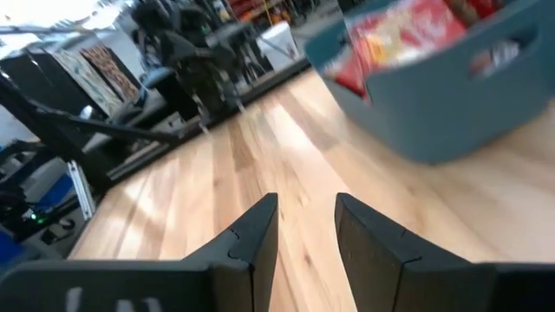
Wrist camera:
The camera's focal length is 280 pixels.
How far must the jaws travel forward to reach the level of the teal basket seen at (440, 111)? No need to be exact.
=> approx. 5 inches
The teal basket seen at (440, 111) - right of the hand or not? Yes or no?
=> yes
